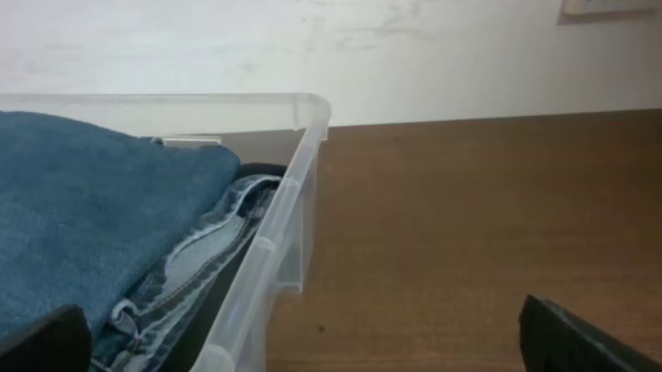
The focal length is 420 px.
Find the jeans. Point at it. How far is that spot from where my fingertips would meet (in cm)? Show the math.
Where the fingertips would meet: pixel (286, 327), depth ≈ 9.5 cm
Jeans: pixel (152, 316), depth ≈ 20.4 cm
Forward = object depth − fingertip depth = 20.4 − 9.5 = 10.9 cm
Right of the fingertips ≈ -6.6 cm
Down from the fingertips ≈ 3.5 cm
Distance = √(forward² + right² + down²) = √(10.9² + (-6.6)² + 3.5²) = 13.2 cm
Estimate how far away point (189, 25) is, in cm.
56.2
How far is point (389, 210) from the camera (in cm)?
43.4
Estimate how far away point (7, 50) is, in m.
0.59
